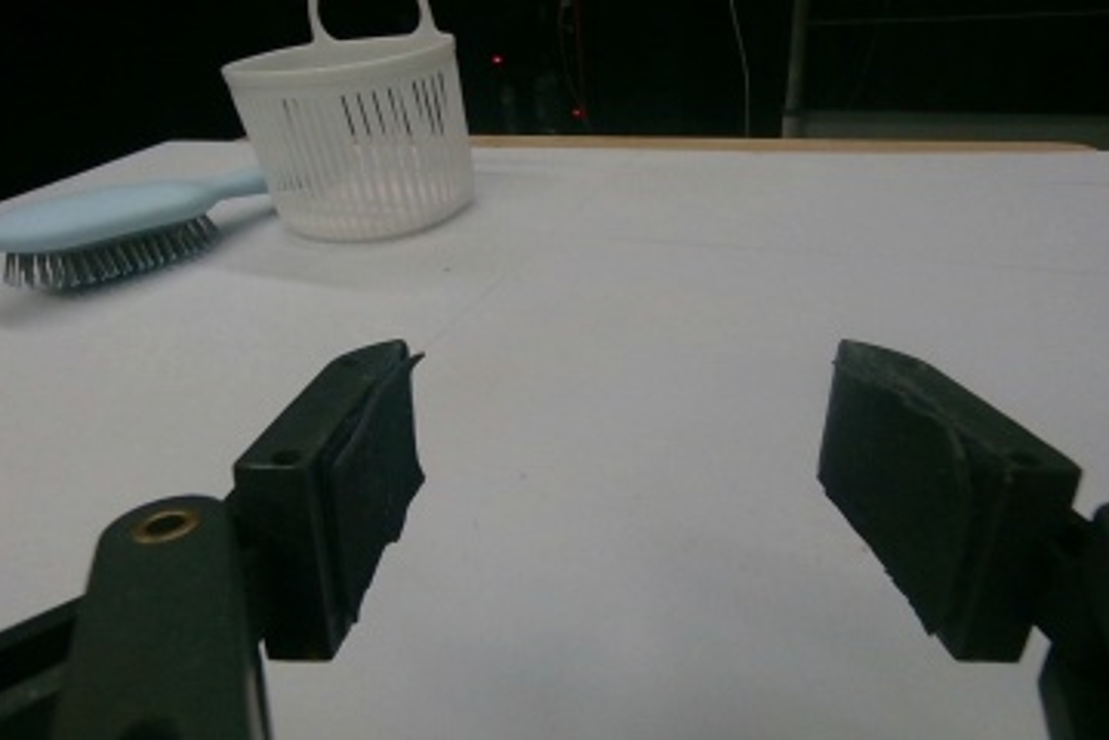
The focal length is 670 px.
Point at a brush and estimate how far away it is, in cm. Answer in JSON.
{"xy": [93, 238], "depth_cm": 34.7}
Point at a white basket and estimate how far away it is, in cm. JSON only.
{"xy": [346, 103], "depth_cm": 33.5}
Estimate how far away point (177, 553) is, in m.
0.06
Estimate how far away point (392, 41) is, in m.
0.40
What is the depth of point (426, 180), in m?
0.37
